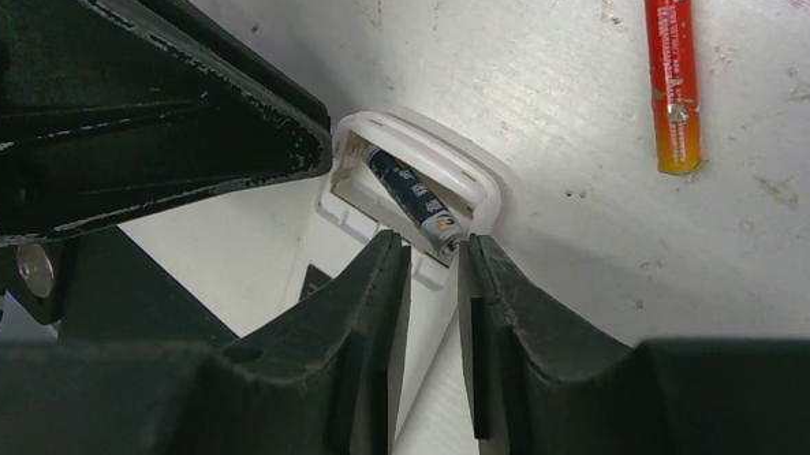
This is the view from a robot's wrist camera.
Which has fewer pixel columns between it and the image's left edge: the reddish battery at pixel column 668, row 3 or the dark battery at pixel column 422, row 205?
the dark battery

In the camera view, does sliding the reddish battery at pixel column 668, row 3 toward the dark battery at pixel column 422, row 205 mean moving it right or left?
left

